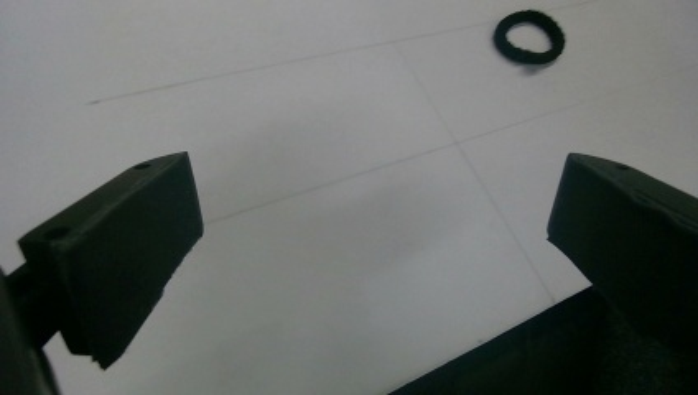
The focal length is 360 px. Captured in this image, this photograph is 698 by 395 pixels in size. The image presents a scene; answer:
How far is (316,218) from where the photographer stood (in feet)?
0.62

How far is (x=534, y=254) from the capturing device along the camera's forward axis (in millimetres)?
202

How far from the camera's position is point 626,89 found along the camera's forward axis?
0.901 feet

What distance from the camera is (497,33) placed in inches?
10.76

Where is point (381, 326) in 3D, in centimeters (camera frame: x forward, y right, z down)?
(17.1, 1.5, 6.2)

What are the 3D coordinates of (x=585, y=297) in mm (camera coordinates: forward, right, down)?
(196, 131, 55)

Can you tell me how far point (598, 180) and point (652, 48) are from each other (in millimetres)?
330

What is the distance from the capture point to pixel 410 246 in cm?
19.2

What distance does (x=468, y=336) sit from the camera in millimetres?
177

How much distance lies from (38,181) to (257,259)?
11.6 centimetres

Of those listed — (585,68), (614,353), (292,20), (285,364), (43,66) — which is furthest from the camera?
(585,68)

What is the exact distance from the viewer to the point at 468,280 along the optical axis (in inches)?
7.44

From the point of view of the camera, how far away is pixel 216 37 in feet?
0.77

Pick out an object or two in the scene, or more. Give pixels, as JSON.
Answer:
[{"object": "ring", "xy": [529, 38]}]

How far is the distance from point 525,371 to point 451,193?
0.10 meters

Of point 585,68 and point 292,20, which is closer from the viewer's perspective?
point 292,20

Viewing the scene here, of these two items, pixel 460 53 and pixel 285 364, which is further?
pixel 460 53

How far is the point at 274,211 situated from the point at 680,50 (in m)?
0.37
